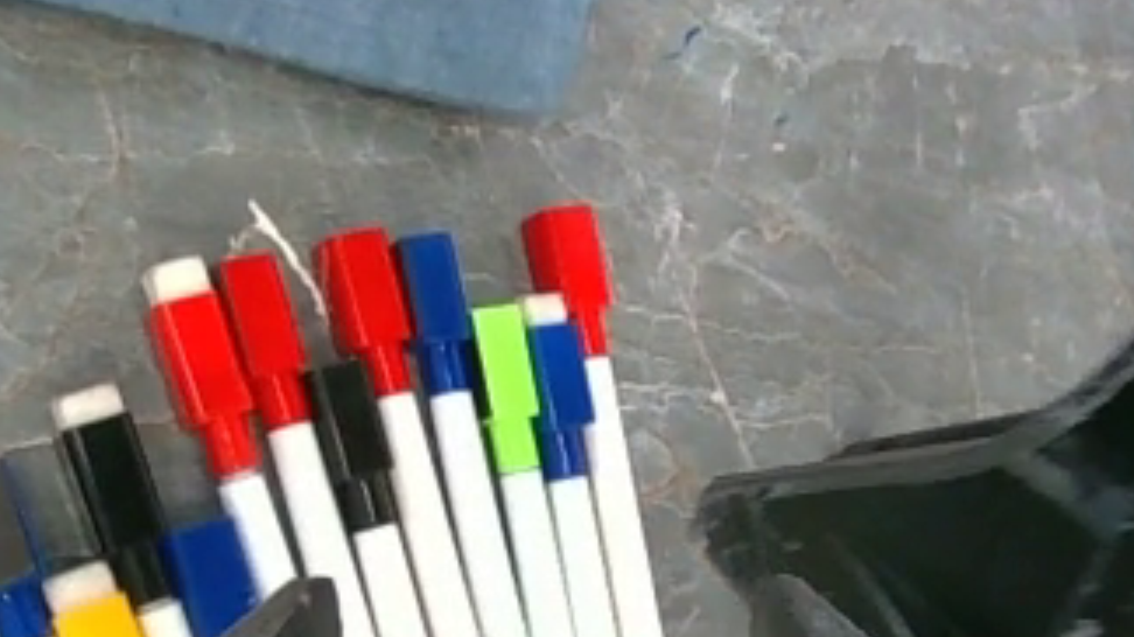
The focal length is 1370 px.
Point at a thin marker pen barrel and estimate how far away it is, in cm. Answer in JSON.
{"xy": [369, 313], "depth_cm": 27.2}
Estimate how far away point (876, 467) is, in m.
0.208
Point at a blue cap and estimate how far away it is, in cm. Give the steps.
Location: (428, 253)
Edges: (424, 236), (454, 391)
Span in pixels = √((454 − 424)² + (391 − 236)²) = 158 px
Physical span ≈ 3.2 cm
Depth = focal length × physical span ÷ span in pixels = 1370 × 3.2 ÷ 158 = 27.7 cm
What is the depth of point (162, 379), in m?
0.262
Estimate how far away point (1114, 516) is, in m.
0.167
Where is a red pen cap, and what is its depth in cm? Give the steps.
Location: (187, 330)
Edges: (166, 263), (237, 475)
Span in pixels = √((237 − 166)² + (475 − 263)²) = 224 px
Physical span ≈ 4.2 cm
Depth = focal length × physical span ÷ span in pixels = 1370 × 4.2 ÷ 224 = 25.7 cm
